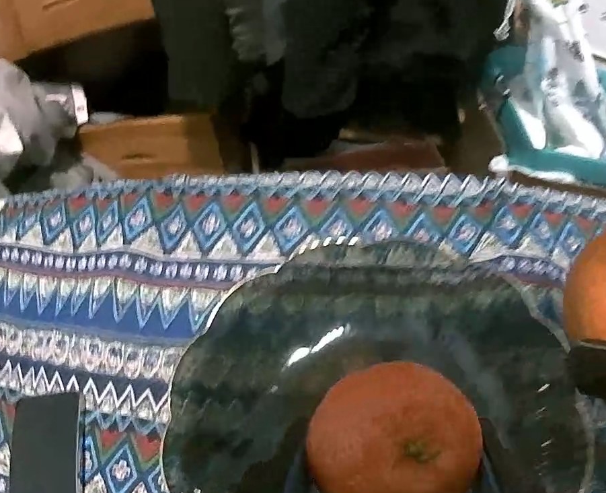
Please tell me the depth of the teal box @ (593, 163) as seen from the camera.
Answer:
Approximately 41.5 centimetres.
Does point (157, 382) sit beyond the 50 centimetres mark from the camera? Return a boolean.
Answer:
False
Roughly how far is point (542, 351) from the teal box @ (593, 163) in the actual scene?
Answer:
It's about 33.4 centimetres.
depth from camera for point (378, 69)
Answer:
Somewhere near 57.3 centimetres.
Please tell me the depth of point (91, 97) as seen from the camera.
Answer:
Approximately 79.8 centimetres.
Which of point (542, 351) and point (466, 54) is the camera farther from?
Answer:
The more distant is point (466, 54).
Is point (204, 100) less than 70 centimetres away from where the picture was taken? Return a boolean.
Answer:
True
